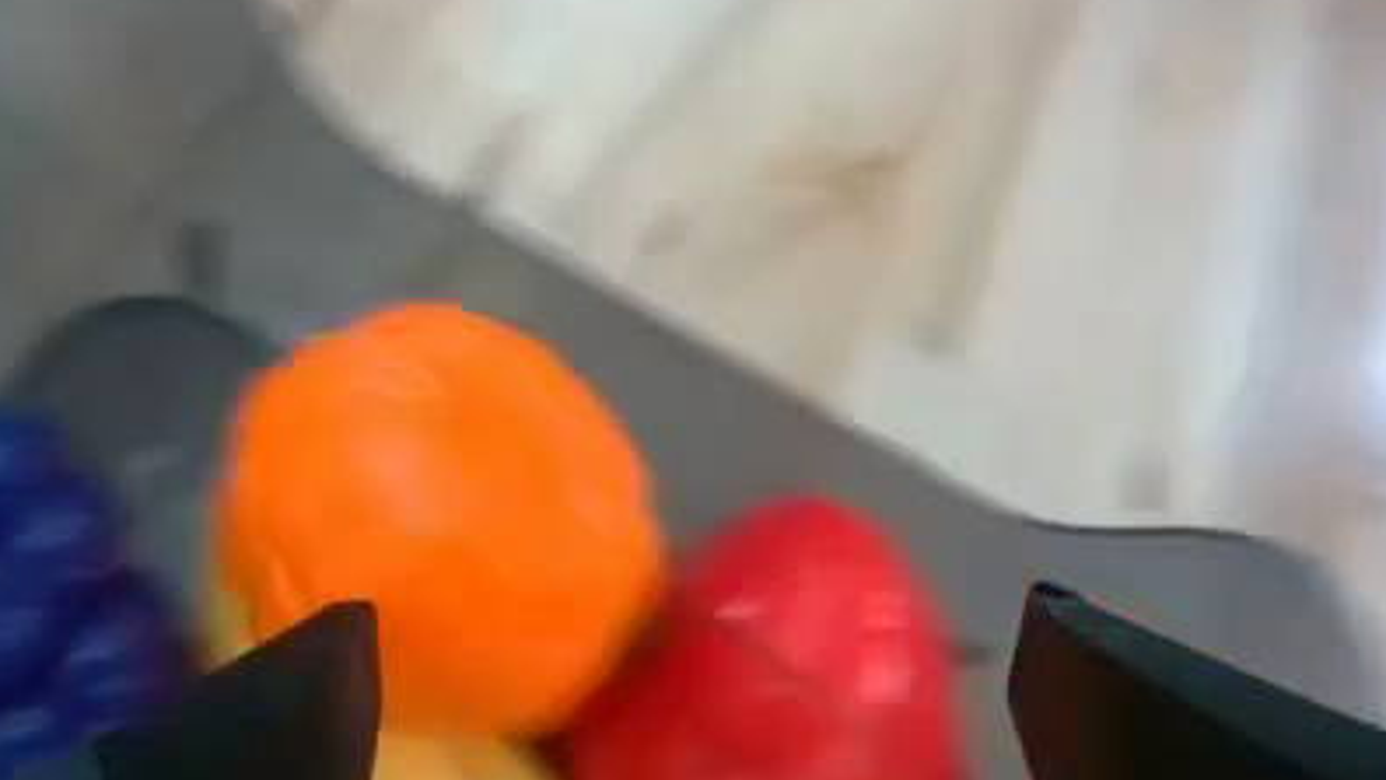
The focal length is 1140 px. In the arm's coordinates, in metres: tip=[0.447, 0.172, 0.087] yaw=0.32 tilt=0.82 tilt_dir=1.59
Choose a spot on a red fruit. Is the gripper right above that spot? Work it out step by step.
Red fruit: pixel (764, 750)
Where the gripper would land: (556, 732)
Error right in the image ≈ 0.022 m
Error up in the image ≈ -0.003 m
Image right, in the arm's axes = (cos(yaw), sin(yaw)) = (cos(0.32), sin(0.32)) = (0.949, 0.315)
Image up, in the arm's axes = (-sin(yaw), cos(yaw)) = (-0.315, 0.949)
Move = error right × image right + error up × image up = 0.022 × (0.949, 0.315) + (-0.003) × (-0.315, 0.949) = (0.022, 0.004) m
Goal = tip + move = (0.447, 0.172) + (0.022, 0.004) = (0.469, 0.176) m
Distance to move = √(0.022² + 0.004²) = 0.022 m
Lined up (within 0.02 m)? 0.022 ≥ 0.02, so no
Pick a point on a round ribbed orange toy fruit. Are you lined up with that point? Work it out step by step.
Round ribbed orange toy fruit: pixel (439, 484)
Where the gripper would land: (556, 732)
Error right in the image ≈ -0.022 m
Error up in the image ≈ 0.021 m
Image right, in the arm's axes = (cos(yaw), sin(yaw)) = (cos(0.32), sin(0.32)) = (0.949, 0.315)
Image up, in the arm's axes = (-sin(yaw), cos(yaw)) = (-0.315, 0.949)
Move = error right × image right + error up × image up = -0.022 × (0.949, 0.315) + 0.021 × (-0.315, 0.949) = (-0.027, 0.013) m
Goal = tip + move = (0.447, 0.172) + (-0.027, 0.013) = (0.420, 0.185) m
Distance to move = √((-0.027)² + 0.013²) = 0.030 m
Lined up (within 0.02 m)? 0.030 ≥ 0.02, so no
